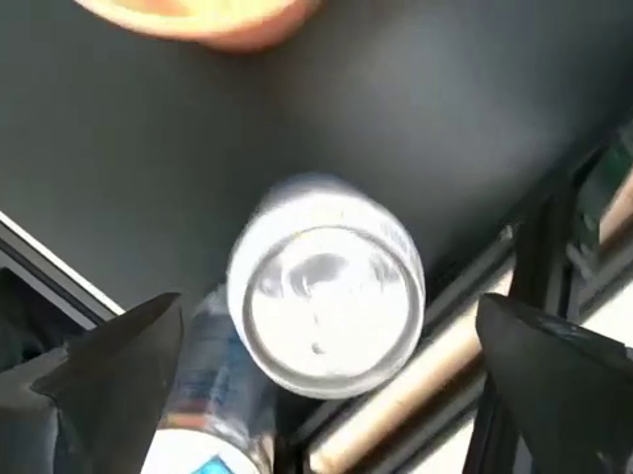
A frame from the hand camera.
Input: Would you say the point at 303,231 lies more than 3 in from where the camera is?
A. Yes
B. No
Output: A. Yes
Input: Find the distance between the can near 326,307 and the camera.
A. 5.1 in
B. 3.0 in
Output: A. 5.1 in
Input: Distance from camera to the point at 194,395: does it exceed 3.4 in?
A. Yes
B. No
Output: A. Yes
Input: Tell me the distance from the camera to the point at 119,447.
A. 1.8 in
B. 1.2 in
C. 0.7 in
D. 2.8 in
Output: D. 2.8 in
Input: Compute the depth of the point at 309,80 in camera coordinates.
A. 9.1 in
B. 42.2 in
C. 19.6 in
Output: A. 9.1 in
